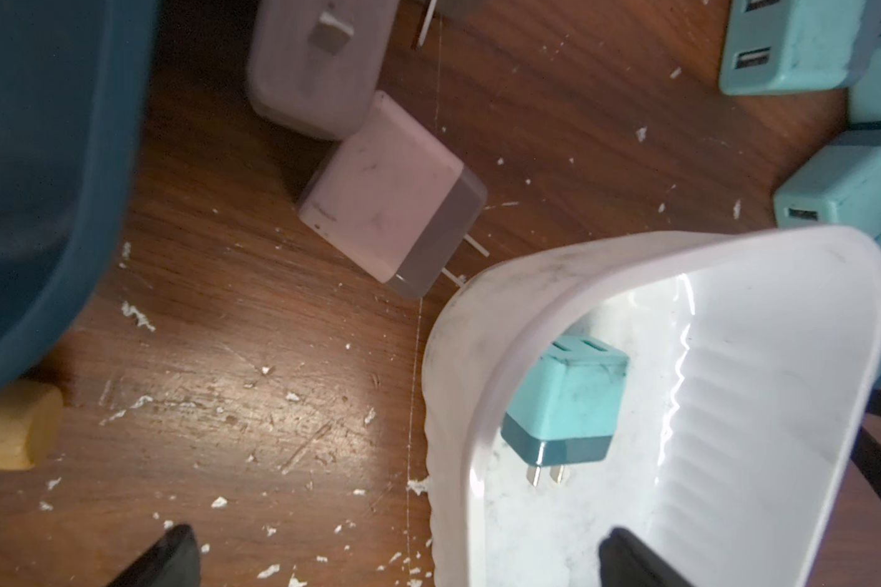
**Should the end effector go left or right so it's aligned with the plug at (807,6)?**
right

**Work out whether, in its camera frame, the gripper shifts up or down to point straight at the plug at (807,6).**
up

**How far does the plug at (807,6) lie from the point of view of this shot? In mm, please.**
145

